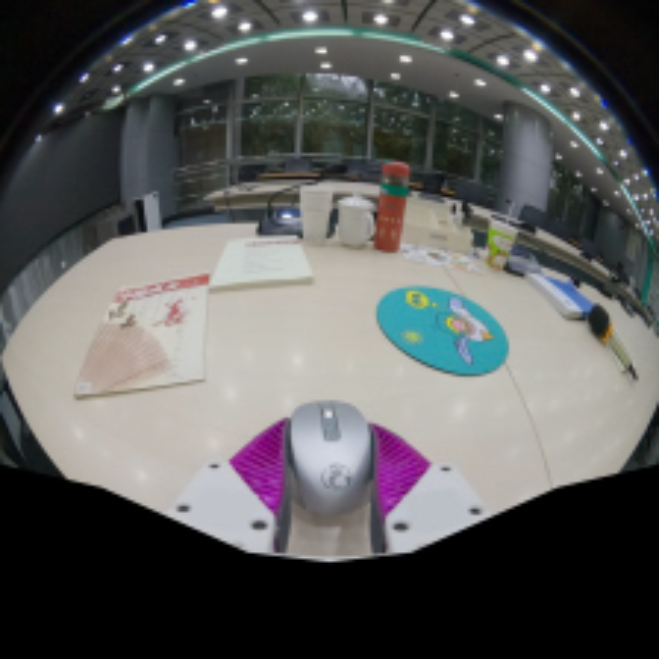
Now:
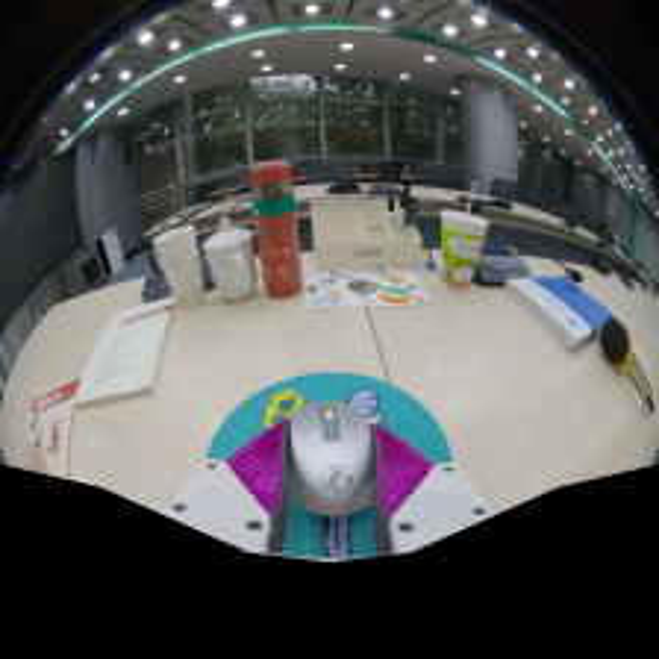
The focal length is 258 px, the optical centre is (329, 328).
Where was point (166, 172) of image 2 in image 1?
[208, 148]
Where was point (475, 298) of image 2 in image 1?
[505, 277]
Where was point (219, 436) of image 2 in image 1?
[381, 305]
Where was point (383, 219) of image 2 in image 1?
[448, 217]
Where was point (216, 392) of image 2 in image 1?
[367, 287]
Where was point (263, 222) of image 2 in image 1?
[386, 198]
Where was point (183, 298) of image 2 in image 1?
[313, 236]
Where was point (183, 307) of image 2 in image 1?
[310, 243]
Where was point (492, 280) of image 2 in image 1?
[517, 271]
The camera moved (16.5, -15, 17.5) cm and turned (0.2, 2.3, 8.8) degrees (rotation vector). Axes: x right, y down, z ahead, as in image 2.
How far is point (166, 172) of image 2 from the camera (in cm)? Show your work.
Match in image 1: (208, 148)
Lens distortion: too large to triangulate
Depth by eye ≈ 347.1 cm
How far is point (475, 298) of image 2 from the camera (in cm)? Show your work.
Match in image 1: (505, 277)
Lens distortion: too large to triangulate
Depth by eye ≈ 40.9 cm
